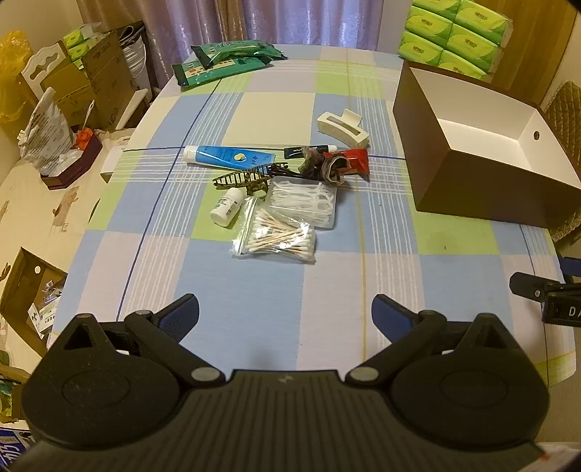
Q: Let me know the depth of point x=222, y=199. Report lengths in cm. No need to be exact. Spell it out.
A: Thirty-four centimetres.
Q: distance camera point x=183, y=29
Report lengths in cm. No need to be exact. Spell it out.
A: One hundred sixteen centimetres.
Q: Depth reading at point x=485, y=329? Report lengths in cm. No need to be exact. Spell it out.
A: Seven centimetres.
